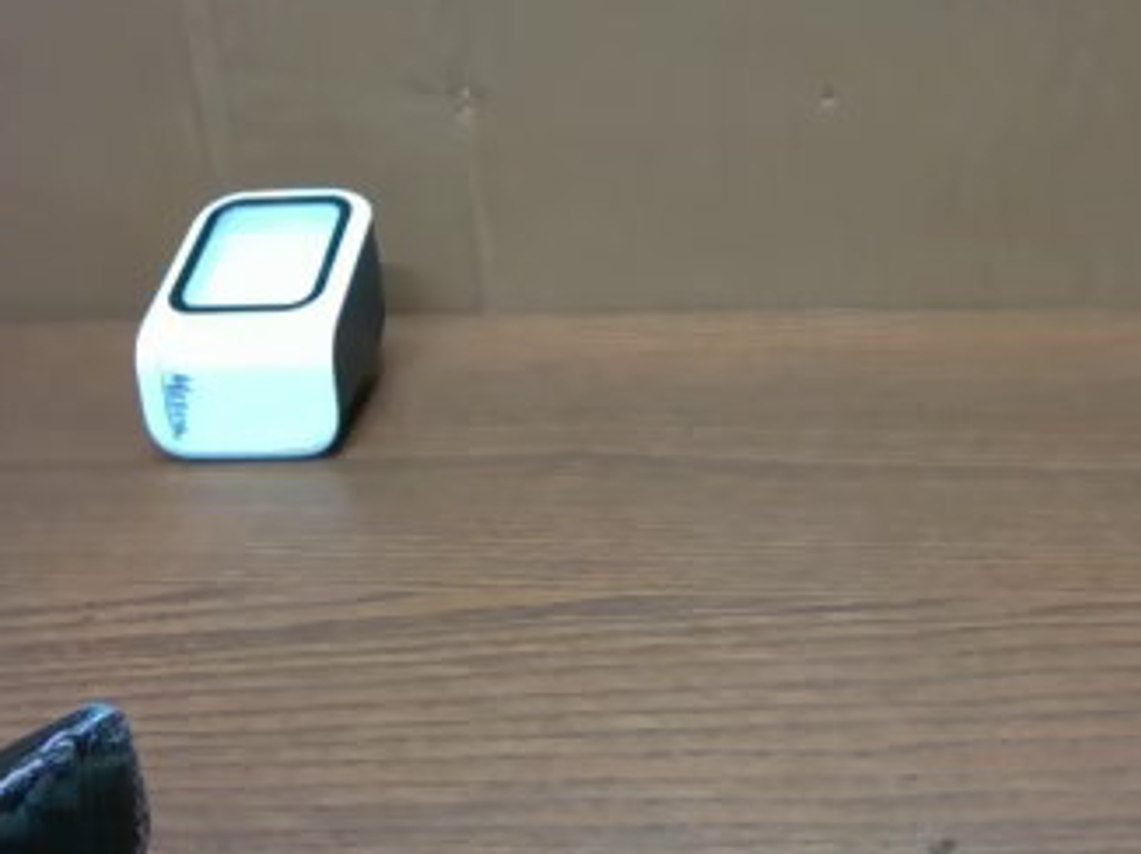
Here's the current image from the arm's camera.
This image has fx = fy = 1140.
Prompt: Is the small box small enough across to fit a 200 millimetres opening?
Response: yes

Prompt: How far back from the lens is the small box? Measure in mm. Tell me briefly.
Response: Looking through the camera, the small box is about 498 millimetres away.

